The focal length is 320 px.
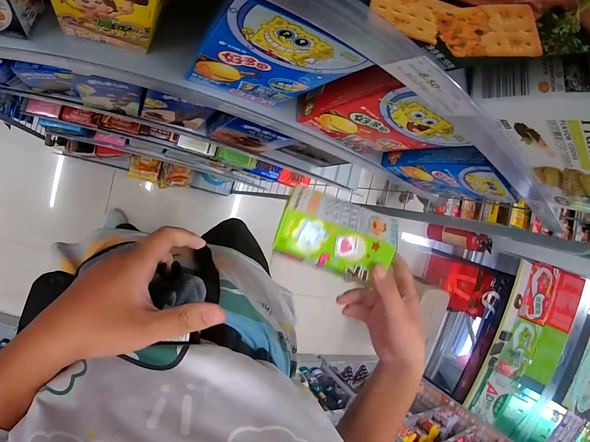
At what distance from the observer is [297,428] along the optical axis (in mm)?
228

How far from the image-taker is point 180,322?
216 millimetres

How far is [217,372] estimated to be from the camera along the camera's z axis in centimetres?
24.9

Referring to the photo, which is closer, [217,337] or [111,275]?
[111,275]

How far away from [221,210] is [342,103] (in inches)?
52.50

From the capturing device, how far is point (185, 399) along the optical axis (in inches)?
8.73

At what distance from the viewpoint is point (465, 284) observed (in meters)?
2.046

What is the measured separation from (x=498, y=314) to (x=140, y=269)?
241.2 cm

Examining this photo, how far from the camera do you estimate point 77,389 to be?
0.194 meters

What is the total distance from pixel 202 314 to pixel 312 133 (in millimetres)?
219

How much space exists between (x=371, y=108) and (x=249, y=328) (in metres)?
0.256

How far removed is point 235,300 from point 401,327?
7.60 inches

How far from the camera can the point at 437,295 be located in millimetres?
1643

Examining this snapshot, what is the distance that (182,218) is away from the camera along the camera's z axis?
1.346m

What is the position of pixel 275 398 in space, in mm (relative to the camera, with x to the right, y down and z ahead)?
(-13, 152, 248)

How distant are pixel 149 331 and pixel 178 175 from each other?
96.4 cm

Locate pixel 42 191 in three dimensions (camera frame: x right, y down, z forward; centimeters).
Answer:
(-187.3, -25.5, 186.9)

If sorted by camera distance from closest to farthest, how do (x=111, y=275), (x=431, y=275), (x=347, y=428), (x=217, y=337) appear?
(x=111, y=275)
(x=217, y=337)
(x=347, y=428)
(x=431, y=275)

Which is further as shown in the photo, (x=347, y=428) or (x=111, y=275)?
(x=347, y=428)

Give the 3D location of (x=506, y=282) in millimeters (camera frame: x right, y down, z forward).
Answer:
(1508, 399, 1887)

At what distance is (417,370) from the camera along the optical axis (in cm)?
34.8

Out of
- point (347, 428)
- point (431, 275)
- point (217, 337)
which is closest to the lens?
point (217, 337)

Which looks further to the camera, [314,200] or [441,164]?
[314,200]
